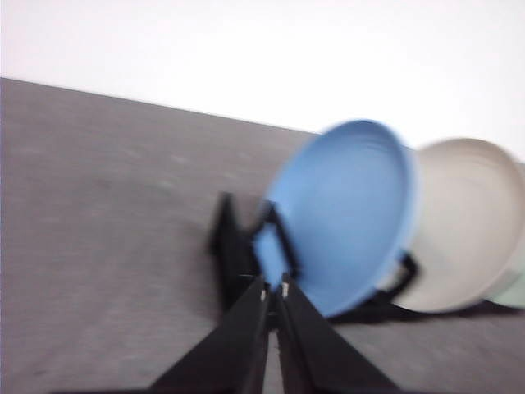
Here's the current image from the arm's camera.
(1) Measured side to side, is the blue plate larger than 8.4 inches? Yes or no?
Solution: no
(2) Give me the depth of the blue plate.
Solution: around 15.3 inches
